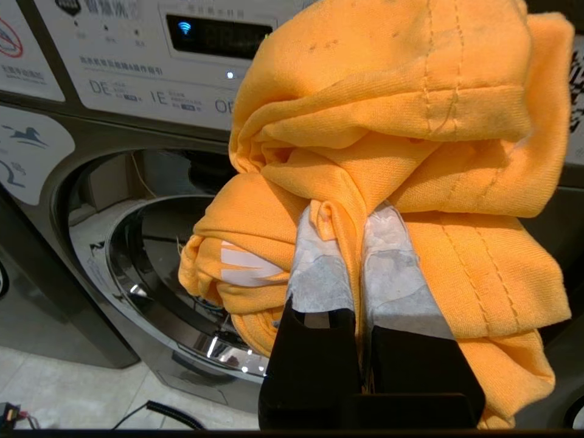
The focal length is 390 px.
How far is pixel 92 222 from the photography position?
1.617 ft

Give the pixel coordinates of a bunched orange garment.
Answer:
[410,140]

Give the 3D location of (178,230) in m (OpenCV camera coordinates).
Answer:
(-0.132, 0.013, 0.468)

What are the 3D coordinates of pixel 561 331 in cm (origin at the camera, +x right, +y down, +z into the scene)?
(30.9, 13.0, 43.0)

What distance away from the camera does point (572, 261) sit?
385 mm

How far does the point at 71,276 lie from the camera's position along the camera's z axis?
75.1 cm

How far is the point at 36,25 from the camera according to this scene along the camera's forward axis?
28.5 centimetres

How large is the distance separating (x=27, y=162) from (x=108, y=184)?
0.086 m

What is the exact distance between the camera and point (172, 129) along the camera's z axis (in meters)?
0.326

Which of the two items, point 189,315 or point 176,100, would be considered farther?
point 189,315

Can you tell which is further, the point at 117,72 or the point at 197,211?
the point at 197,211

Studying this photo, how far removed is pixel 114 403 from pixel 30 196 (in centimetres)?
73.1

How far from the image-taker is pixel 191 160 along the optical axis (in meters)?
0.362

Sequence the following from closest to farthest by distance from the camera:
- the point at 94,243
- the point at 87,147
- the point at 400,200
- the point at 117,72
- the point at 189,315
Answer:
the point at 400,200 → the point at 117,72 → the point at 87,147 → the point at 94,243 → the point at 189,315

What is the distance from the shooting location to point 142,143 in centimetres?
35.0

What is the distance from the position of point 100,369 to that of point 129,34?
1024 millimetres

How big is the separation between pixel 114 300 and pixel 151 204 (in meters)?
0.284

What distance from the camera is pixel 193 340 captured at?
0.689m
